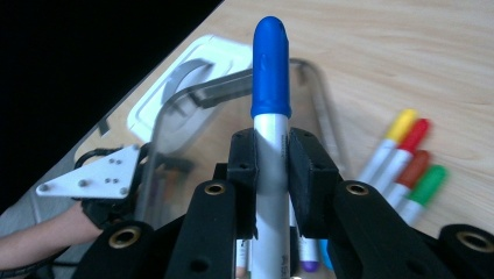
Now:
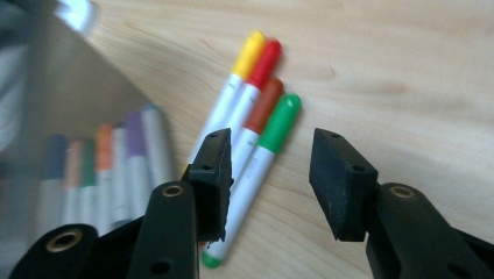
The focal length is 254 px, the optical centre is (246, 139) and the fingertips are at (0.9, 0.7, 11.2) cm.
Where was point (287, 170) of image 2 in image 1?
[429, 223]
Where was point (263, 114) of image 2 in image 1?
[414, 175]
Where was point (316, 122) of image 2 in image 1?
[457, 192]
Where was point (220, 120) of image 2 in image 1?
[373, 172]
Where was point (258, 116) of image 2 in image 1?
[409, 175]
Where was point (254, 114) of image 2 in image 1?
[406, 173]
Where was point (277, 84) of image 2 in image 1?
[426, 154]
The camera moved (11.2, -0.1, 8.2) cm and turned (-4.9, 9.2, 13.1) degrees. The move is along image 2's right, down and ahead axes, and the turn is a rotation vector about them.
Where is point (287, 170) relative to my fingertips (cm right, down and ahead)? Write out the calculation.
Match in image 1: (429, 223)
Lens distortion: small
Without the rotation = (429, 223) rotated by (4.9, -9.2, -13.1) degrees = (381, 159)
Shift in x = 381 - 287 = 94 px
Pixels from centre = 381 - 246 = 135 px
Depth = (focal length * move right - pixels from centre * move ahead) / shift = (254 * 11.2 - 135 * 8.2) / 94 = (2844.8 - 1107) / 94 = 1737.8 / 94 = 18.5 cm
Right of the camera = (x - centre x) * depth / focal length = (287 - 246) * 18.5 / 254 = 3.0 cm
Down from the camera = (y - centre y) * depth / focal length = (170 - 139) * 18.5 / 254 = 2.3 cm
Offset = (right, down, depth) - fingertips = (3.0, 2.3, 18.5) - (0.9, 0.7, 11.2) = (2.1, 1.6, 7.3) cm
Between the fingers? no
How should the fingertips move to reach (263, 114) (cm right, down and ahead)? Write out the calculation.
Match in image 1: (414, 175)
Lens distortion: small
Without the rotation = (414, 175) rotated by (4.9, -9.2, -13.1) degrees = (362, 120)
Shift in x = 362 - 263 = 99 px
Pixels from centre = 362 - 246 = 116 px
Depth = (focal length * move right - pixels from centre * move ahead) / shift = (254 * 11.2 - 116 * 8.2) / 99 = (2844.8 - 951.2) / 99 = 1893.6 / 99 = 19.1 cm
Right of the camera = (x - centre x) * depth / focal length = (263 - 246) * 19.1 / 254 = 1.3 cm
Down from the camera = (y - centre y) * depth / focal length = (114 - 139) * 19.1 / 254 = -1.9 cm
Offset = (right, down, depth) - fingertips = (1.3, -1.9, 19.1) - (0.9, 0.7, 11.2) = (0.4, -2.6, 7.9) cm
Between the fingers? no
